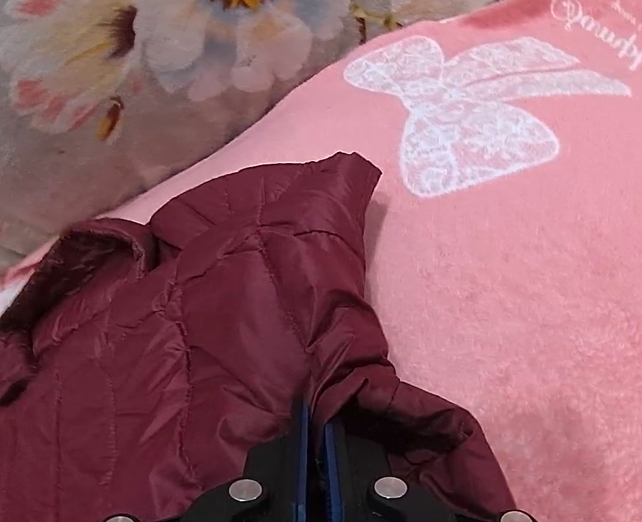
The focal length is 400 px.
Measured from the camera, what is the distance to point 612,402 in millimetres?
105

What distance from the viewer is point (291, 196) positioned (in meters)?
0.200

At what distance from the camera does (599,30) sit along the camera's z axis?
318mm

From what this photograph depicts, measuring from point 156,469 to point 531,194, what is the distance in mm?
218

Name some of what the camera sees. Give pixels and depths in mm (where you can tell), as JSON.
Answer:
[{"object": "pink blanket", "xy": [604, 328], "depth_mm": 125}, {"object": "white lace bow", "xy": [474, 111]}]

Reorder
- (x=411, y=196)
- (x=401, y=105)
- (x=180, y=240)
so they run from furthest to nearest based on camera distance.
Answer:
(x=401, y=105), (x=180, y=240), (x=411, y=196)

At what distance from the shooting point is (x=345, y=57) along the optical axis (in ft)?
1.407

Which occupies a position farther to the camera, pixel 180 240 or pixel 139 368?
pixel 180 240

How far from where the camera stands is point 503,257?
17.0 centimetres

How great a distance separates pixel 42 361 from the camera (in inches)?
11.32

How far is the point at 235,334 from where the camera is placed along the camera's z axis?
15.1 cm

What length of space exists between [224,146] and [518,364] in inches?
16.67

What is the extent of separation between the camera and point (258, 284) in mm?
160

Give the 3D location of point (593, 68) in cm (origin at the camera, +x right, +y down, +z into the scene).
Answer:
(24.0, -17.9, 26.9)

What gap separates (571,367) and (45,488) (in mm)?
269

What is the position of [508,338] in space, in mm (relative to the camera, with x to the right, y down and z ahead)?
(73, 28, 142)

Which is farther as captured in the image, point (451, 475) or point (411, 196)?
point (411, 196)

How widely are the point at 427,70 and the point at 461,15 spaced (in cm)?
13.9
